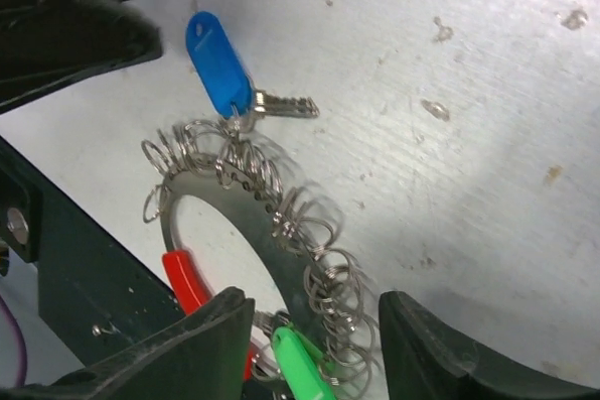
As seen in the picture, which way should the gripper move horizontally to close the gap between itself and the blue key located at 216,62?
left
Keeping the silver-shafted key located at 270,105 fixed, does the gripper need to slide rightward to come in line with it? Reply YES or NO.
NO
